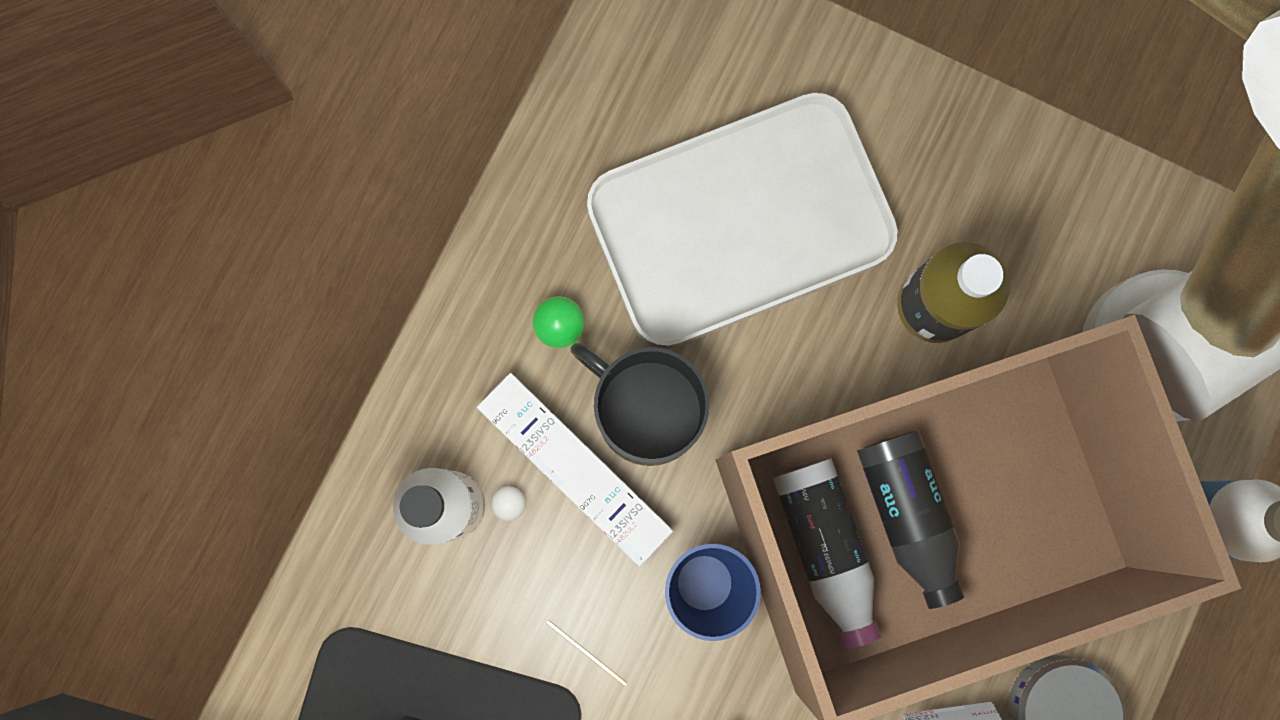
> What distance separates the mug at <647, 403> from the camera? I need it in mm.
~1005mm
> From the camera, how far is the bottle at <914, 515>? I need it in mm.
~945mm
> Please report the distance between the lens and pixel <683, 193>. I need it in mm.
~1026mm
